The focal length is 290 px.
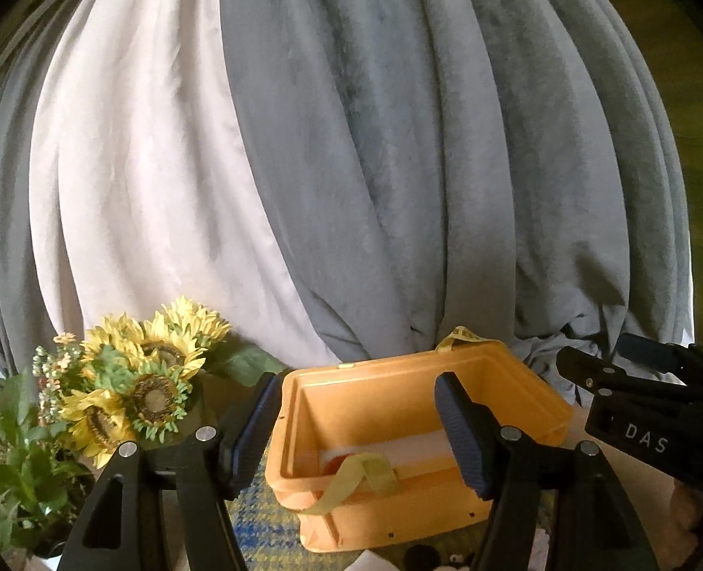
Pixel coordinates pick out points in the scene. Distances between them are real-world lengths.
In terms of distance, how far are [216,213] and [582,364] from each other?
0.416 metres

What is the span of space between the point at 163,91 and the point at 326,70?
0.748 ft

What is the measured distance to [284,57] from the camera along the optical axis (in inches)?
10.65

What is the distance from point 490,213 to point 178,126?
42.4 cm

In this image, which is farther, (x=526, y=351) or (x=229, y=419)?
(x=526, y=351)

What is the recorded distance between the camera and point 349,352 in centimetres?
47.1

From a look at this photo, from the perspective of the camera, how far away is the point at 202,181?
334mm

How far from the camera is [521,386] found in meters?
0.279

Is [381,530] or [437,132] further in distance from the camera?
[437,132]

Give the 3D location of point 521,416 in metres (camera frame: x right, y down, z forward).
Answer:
(0.197, 0.150, 0.270)

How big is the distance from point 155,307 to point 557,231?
1.944 feet

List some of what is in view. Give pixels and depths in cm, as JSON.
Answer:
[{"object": "open orange plastic box", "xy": [527, 397], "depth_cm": 26.3}, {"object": "yellow measuring tape", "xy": [362, 477], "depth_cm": 18.0}, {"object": "sunflower bouquet", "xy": [140, 387], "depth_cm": 19.4}]

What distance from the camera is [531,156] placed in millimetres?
332

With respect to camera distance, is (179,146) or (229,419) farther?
(179,146)

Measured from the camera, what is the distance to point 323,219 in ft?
1.106

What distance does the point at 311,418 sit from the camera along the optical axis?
0.355 m

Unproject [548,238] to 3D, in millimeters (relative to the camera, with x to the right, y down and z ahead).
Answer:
(288, -74, 351)

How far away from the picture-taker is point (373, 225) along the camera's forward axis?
1.102 feet
